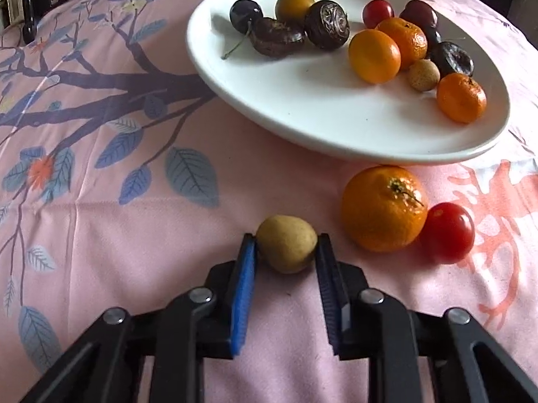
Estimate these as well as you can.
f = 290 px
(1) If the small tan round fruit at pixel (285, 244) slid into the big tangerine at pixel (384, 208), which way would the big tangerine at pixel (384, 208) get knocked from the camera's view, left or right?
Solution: right
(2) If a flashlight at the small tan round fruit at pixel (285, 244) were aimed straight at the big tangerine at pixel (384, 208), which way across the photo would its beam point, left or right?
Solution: right
